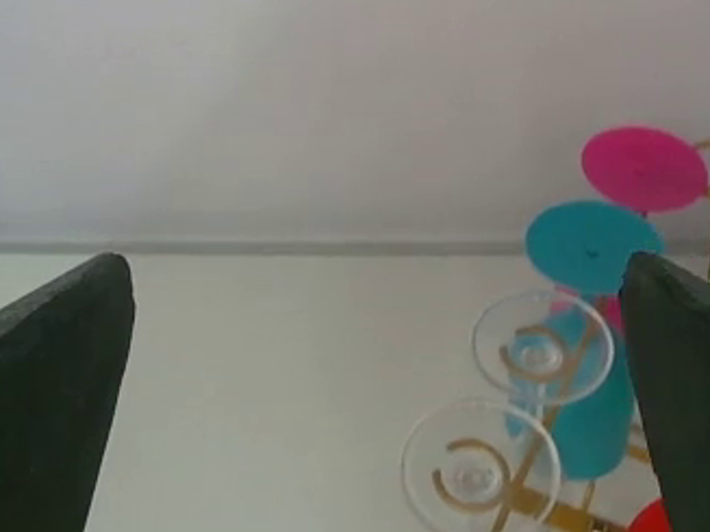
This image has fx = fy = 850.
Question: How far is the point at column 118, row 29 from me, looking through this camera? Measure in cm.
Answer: 83.4 centimeters.

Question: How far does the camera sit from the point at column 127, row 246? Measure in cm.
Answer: 102.7 centimeters.

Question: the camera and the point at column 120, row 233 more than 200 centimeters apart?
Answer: No.

